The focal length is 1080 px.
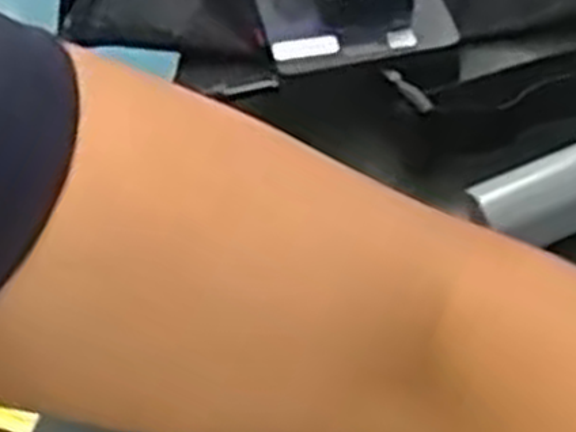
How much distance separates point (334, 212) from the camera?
245 millimetres

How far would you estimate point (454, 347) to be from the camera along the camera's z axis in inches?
9.07

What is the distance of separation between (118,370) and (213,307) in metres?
0.021

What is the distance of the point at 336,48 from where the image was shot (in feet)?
1.530

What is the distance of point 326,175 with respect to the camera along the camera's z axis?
0.820ft

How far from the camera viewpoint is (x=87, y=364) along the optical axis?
0.216 m

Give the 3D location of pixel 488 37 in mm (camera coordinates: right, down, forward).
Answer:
(93, -83, 505)

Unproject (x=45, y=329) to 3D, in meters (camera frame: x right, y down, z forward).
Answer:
(-0.043, 0.021, 0.209)

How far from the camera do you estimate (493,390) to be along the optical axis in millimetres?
229

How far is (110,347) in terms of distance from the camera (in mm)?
214

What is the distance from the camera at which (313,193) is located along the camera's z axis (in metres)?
0.246

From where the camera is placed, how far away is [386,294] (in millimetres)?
236

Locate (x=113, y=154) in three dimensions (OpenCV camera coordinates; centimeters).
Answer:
(-3.2, -1.1, 21.9)
